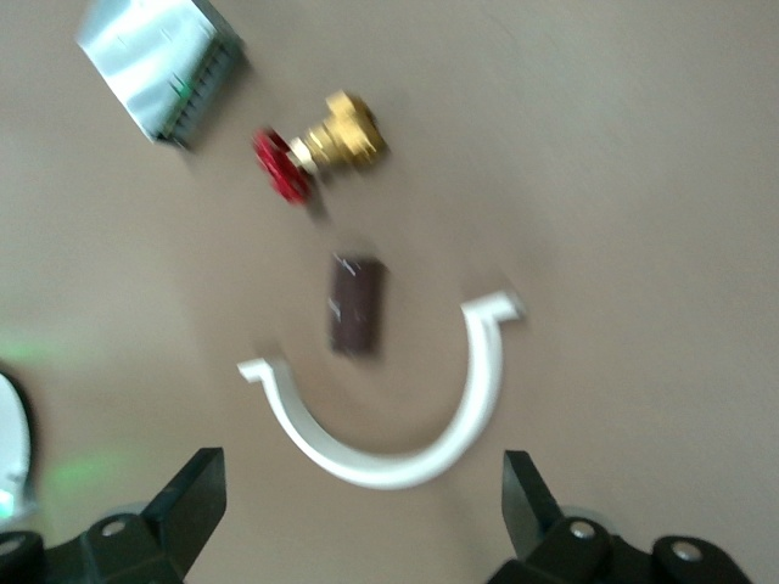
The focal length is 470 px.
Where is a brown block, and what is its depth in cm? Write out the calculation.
Position in the image: (354, 304)
Edge pixels: (352, 355), (359, 255)
Size in the image = √((359 − 352)² + (355 − 255)²) = 100 px
Real size ≈ 6.2 cm
Distance from the camera = focal length × real size / size in the image = 470 × 6.2 / 100 = 29.1 cm
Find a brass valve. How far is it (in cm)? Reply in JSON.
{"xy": [323, 146], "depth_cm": 29.4}
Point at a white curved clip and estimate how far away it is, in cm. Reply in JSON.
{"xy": [390, 471], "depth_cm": 28.3}
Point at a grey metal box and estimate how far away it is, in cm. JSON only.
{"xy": [158, 61], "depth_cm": 34.3}
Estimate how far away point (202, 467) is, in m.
0.134
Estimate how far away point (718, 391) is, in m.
0.226
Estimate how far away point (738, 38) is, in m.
0.218
